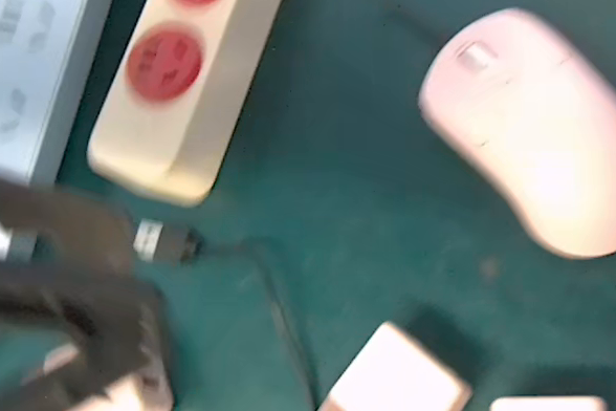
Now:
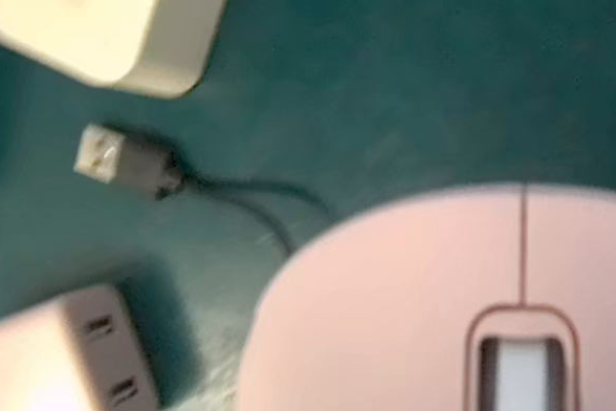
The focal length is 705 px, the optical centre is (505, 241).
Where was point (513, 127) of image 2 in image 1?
[402, 180]
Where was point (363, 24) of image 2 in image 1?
[310, 140]
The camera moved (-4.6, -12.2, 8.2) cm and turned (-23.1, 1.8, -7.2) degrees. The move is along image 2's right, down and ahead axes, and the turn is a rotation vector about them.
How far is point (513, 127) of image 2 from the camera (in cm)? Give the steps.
Match in image 1: (402, 180)
Lens distortion: small, but non-square pixels can throw off triangulation
Depth by eye ≈ 19.2 cm
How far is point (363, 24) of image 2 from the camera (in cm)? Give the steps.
Match in image 1: (310, 140)
Lens distortion: small, but non-square pixels can throw off triangulation
Depth by eye ≈ 19.5 cm
